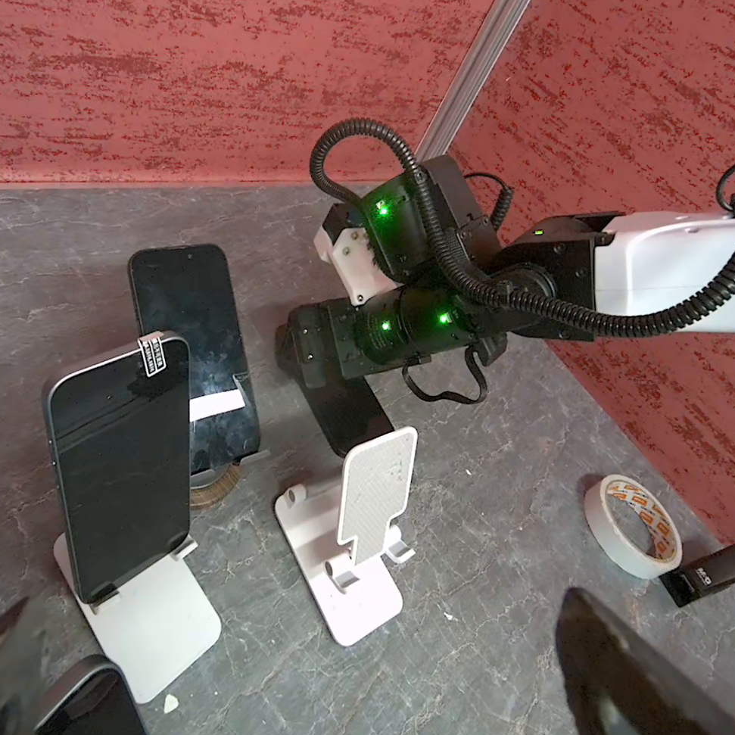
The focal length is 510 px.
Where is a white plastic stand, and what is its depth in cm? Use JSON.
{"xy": [351, 504], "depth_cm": 33.6}
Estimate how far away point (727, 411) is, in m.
0.61
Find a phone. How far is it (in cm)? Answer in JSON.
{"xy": [114, 409], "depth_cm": 24.2}
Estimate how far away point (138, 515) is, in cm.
28.3
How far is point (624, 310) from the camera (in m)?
0.28
